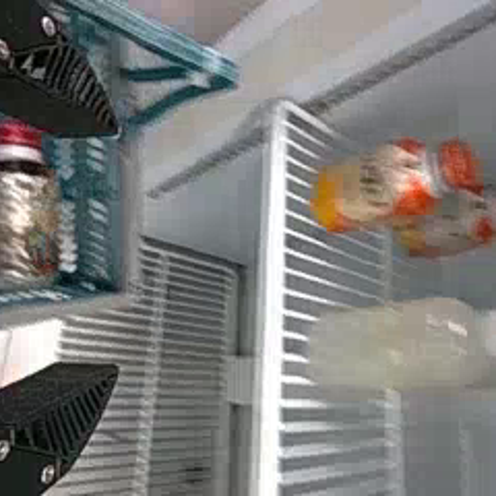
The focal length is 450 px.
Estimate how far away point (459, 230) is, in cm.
45.3
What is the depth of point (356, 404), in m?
0.394
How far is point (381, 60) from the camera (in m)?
0.368
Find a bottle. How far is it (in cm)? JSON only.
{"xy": [383, 184], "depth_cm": 34.9}
